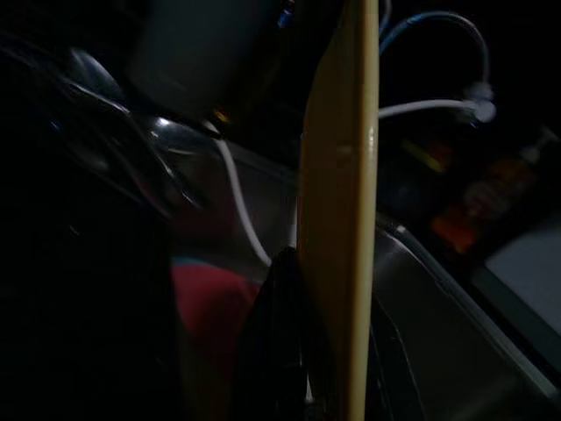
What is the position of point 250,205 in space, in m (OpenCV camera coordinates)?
(-0.052, -0.002, 0.529)

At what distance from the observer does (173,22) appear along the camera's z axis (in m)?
0.389

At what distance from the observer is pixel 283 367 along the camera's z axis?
6.7 centimetres

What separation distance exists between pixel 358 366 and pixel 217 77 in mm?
419

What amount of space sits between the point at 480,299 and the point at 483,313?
0.135 feet

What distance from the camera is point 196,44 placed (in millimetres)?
393

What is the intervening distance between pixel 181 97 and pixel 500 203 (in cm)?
60.7

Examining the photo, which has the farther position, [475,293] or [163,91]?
[475,293]

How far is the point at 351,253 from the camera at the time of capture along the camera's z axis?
0.198 ft

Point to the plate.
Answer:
(337, 210)

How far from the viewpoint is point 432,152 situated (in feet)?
2.211

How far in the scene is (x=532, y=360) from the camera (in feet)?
1.658

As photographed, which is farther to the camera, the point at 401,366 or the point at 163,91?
the point at 163,91

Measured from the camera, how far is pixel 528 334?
1.822 ft

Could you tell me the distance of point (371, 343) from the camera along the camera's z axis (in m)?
0.070

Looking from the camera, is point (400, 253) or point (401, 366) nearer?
point (401, 366)

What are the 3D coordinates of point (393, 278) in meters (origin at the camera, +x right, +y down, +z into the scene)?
(0.199, 0.132, 0.658)

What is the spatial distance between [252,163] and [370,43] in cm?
46.0
